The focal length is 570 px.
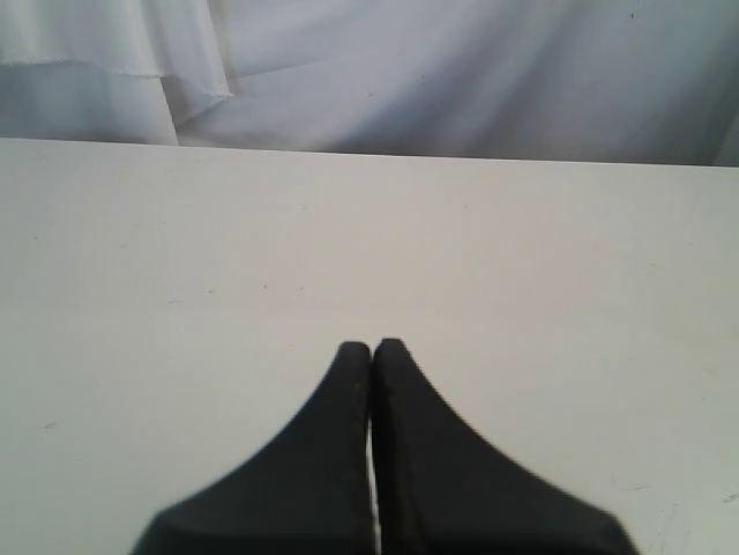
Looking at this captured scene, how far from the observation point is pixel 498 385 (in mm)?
370

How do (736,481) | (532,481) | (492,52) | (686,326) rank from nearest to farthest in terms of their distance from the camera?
(532,481)
(736,481)
(686,326)
(492,52)

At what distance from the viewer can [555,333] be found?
41.2 centimetres

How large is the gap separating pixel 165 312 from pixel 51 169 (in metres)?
0.320

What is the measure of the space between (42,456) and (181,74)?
1.941ft

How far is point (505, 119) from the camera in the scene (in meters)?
0.800

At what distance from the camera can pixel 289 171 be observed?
0.639 m

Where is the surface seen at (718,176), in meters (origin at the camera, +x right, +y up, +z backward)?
(0.389, 0.083, -0.636)

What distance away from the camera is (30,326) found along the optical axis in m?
0.415

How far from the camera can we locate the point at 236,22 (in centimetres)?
75.5

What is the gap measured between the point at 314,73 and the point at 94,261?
0.421 m

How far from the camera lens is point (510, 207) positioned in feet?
1.873

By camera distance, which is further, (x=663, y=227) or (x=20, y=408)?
(x=663, y=227)

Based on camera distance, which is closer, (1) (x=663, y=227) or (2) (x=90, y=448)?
(2) (x=90, y=448)

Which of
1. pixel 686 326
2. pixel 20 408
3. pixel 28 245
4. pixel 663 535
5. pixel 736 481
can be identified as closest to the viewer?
pixel 663 535

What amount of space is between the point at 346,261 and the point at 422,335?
0.110 m

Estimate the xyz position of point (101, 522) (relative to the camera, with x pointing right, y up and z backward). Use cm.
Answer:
(-13.5, -13.7, -29.1)

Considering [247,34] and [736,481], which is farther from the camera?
[247,34]

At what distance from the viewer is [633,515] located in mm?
297

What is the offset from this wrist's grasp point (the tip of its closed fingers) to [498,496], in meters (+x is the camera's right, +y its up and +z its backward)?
(0.012, 0.006, 0.058)

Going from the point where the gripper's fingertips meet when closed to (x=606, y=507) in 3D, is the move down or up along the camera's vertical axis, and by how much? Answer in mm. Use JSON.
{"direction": "down", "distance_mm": 101}

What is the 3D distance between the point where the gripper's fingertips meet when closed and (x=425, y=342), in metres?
0.288

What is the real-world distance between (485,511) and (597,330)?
392mm

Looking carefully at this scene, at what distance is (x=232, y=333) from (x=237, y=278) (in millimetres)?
68

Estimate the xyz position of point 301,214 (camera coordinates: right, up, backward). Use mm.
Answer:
(-64, 36, -556)

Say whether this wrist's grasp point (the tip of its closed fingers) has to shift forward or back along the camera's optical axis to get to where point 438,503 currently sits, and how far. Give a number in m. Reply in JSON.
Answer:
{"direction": "back", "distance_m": 0.060}

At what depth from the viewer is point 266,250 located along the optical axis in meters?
0.502
